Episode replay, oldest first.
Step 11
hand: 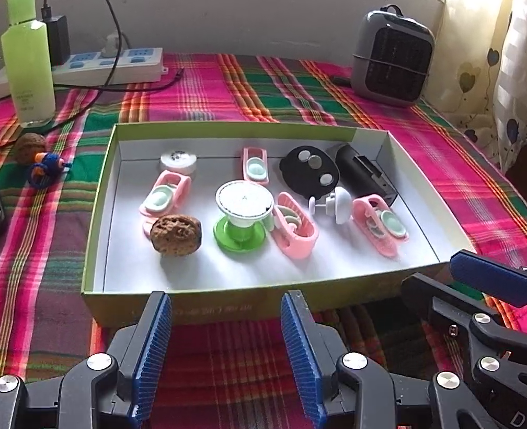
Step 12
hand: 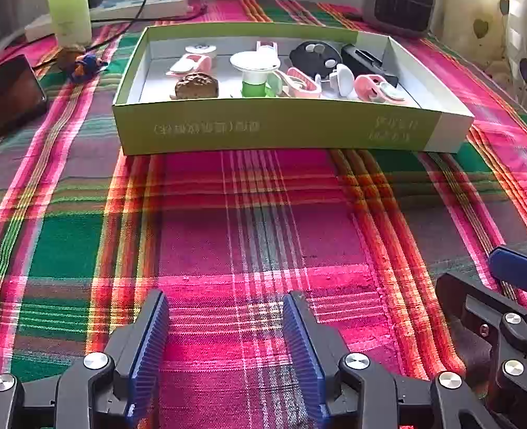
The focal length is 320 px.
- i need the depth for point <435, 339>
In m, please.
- roughly 0.123 meters
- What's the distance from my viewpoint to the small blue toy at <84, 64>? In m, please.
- roughly 0.232 meters
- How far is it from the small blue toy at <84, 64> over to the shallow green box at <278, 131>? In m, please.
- roughly 0.193 meters
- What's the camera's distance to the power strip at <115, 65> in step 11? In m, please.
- roughly 0.324 meters
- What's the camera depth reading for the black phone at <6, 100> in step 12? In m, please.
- roughly 0.205 meters
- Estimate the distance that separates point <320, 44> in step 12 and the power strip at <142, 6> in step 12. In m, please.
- roughly 0.262 meters
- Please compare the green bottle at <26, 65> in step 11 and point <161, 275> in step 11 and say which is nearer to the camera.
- point <161, 275> in step 11
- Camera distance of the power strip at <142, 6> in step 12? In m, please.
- roughly 0.341 meters
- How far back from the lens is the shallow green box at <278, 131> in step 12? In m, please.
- roughly 0.181 meters
